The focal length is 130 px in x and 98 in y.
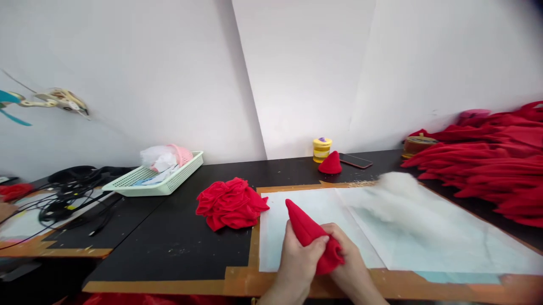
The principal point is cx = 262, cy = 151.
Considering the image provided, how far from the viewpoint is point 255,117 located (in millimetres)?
619

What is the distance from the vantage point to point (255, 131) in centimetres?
65.7

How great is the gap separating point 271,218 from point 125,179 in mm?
696

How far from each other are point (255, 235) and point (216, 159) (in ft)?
1.796

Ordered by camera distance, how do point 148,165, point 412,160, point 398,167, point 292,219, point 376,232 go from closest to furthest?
point 292,219 → point 376,232 → point 412,160 → point 398,167 → point 148,165

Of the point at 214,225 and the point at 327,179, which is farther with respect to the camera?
the point at 327,179

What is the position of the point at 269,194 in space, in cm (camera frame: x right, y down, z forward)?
(2.7, 20.7, 48.5)

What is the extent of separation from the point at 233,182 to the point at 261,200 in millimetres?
126

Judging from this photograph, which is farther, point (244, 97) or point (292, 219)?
point (244, 97)

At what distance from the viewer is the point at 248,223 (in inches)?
14.71

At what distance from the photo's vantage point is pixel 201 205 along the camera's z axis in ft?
1.256

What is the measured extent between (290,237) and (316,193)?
0.251 m

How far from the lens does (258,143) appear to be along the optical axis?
693 millimetres

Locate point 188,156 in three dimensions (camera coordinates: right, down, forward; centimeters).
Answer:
(-38.0, 3.1, 68.7)

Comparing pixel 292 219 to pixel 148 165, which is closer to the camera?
pixel 292 219

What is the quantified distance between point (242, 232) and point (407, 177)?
522 mm

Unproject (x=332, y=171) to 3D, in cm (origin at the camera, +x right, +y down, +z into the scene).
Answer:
(29.2, 10.6, 55.2)

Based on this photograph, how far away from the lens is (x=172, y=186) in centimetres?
57.2

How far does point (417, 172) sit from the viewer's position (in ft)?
1.820

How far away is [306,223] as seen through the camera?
0.255 meters

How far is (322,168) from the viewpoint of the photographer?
57.7cm

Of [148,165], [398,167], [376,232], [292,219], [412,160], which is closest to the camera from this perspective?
[292,219]

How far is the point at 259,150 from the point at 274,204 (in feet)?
1.217
